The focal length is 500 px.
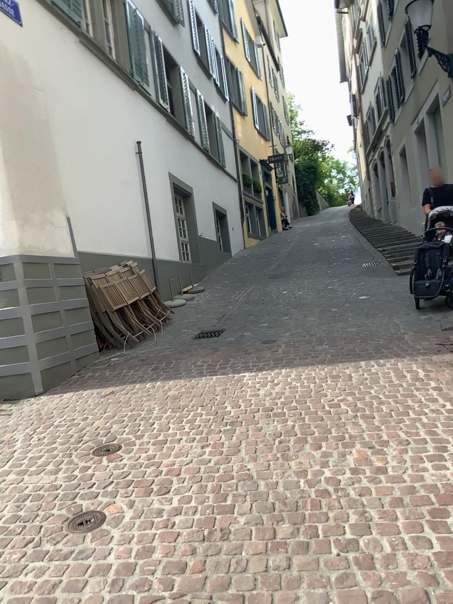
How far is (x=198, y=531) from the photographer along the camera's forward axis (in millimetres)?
2316

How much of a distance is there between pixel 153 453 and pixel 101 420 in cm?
79

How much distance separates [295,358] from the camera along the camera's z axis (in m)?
4.88

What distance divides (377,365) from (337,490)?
204 centimetres

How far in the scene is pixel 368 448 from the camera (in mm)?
2912

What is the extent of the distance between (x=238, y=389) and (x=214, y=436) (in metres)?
0.88

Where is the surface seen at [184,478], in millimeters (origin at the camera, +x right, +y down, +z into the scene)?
(-231, 1024, 2803)

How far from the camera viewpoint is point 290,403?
373 centimetres

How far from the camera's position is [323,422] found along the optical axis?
131 inches

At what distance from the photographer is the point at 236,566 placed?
6.76 ft

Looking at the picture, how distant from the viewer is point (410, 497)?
2.39 m

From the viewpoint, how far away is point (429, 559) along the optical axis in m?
1.99

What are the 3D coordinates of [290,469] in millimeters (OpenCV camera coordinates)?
(357, 960, 2771)

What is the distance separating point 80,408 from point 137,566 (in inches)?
84.5

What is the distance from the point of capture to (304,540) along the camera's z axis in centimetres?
217

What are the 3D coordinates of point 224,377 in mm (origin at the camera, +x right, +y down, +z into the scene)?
(-12, 734, 4496)
